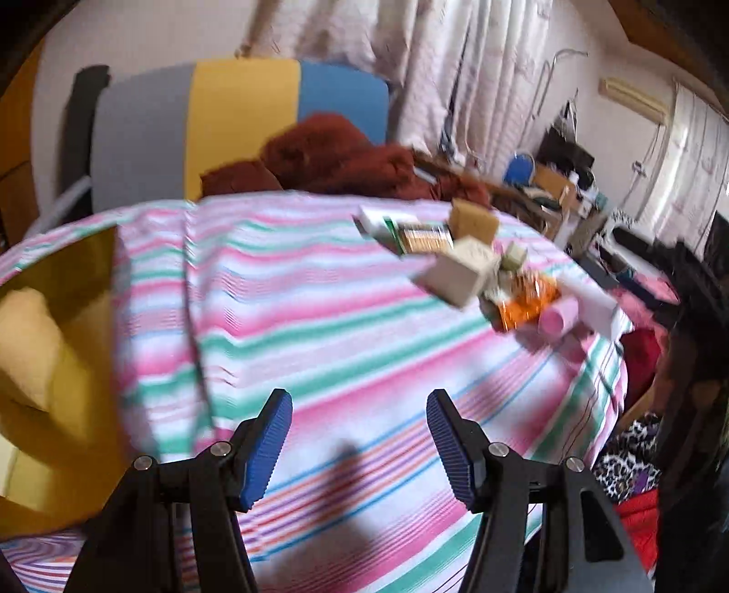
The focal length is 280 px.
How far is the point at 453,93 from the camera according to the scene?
1.02 metres

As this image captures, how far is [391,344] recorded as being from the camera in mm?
225

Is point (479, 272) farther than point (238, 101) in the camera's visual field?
No

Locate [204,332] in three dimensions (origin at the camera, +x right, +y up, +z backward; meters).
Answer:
(-0.103, -0.010, -0.167)

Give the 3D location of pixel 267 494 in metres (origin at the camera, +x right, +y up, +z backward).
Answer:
(-0.048, -0.092, -0.119)

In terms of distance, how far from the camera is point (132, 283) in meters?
0.21

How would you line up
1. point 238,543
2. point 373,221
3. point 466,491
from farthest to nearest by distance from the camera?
point 373,221, point 466,491, point 238,543

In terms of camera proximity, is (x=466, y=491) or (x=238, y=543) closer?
(x=238, y=543)

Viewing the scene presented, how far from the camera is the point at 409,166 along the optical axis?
0.48 meters

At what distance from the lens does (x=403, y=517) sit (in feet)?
0.41

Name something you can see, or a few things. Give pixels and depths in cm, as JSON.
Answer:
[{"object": "striped tablecloth", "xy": [319, 319], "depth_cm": 22.6}, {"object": "cream box", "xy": [458, 274], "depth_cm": 27.7}, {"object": "orange packet", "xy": [524, 306], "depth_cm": 27.8}, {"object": "brown box", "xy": [474, 221], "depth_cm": 37.3}, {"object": "pink cylinder", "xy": [558, 317], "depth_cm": 23.8}, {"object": "dark red blanket", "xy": [337, 160], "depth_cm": 41.4}]

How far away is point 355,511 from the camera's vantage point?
0.403 ft

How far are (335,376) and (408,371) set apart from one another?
2.23 inches

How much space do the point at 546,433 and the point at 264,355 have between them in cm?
23.3

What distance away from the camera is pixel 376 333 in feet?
0.76

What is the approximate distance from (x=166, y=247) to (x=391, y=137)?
107.1 centimetres

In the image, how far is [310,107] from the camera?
2.503 feet

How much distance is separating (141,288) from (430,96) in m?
1.33
